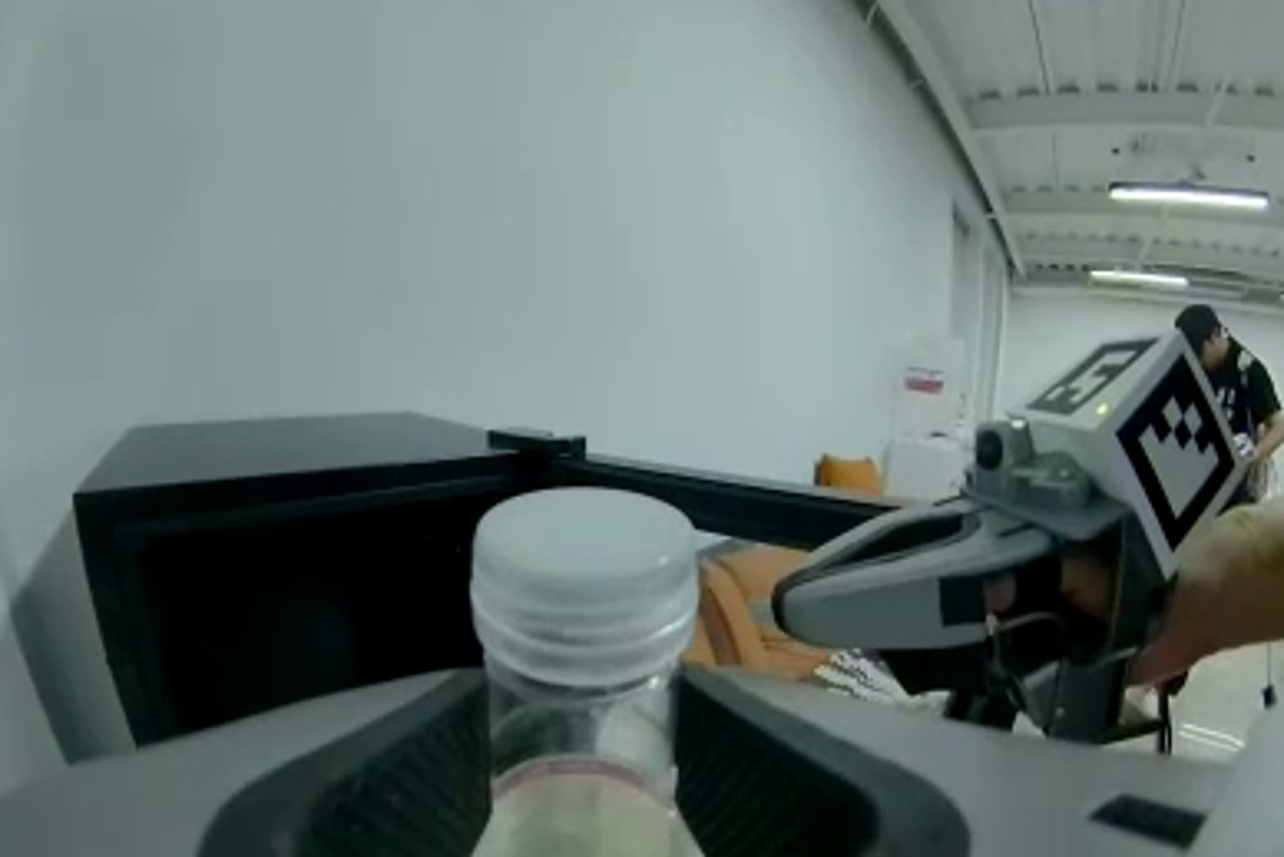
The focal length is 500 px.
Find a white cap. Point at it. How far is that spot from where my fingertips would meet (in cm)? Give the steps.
Where the fingertips would meet: pixel (606, 660), depth ≈ 11.0 cm
White cap: pixel (580, 574), depth ≈ 8.8 cm
Ahead = object depth − fingertip depth = 8.8 − 11.0 = -2.2 cm
Right of the fingertips ≈ -0.6 cm
Down from the fingertips ≈ -2.8 cm
Distance = √(ahead² + right² + down²) = √((-2.2)² + (-0.6)² + (-2.8)²) = 3.6 cm
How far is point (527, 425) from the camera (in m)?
0.846
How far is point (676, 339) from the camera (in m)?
1.065
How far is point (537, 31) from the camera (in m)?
0.728
